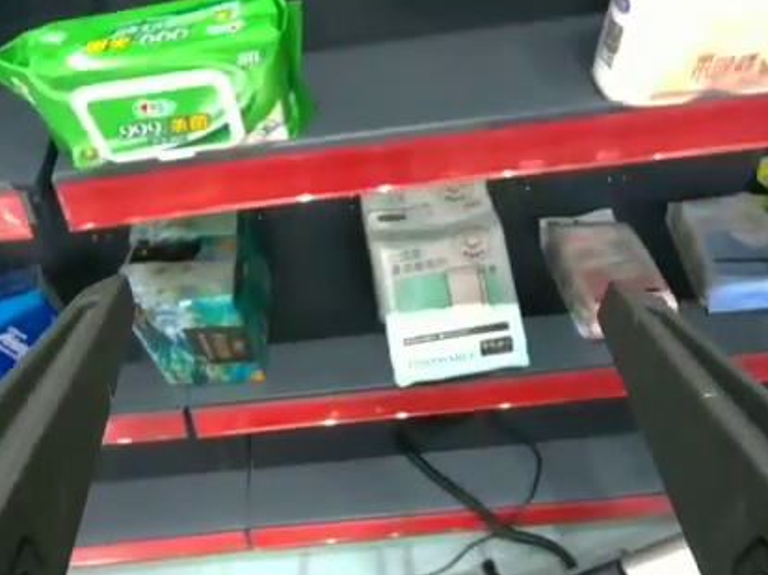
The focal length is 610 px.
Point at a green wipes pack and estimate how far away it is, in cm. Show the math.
Position in the image: (162, 82)
Edge pixels: (35, 105), (300, 57)
Apparent size = √((300 - 35)² + (105 - 57)²) = 269 px
Physical size ≈ 19.1 cm
Depth = focal length × physical size / apparent size = 610 × 19.1 / 269 = 43.3 cm
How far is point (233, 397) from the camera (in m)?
0.786
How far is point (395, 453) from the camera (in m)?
1.098
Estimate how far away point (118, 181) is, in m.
0.481
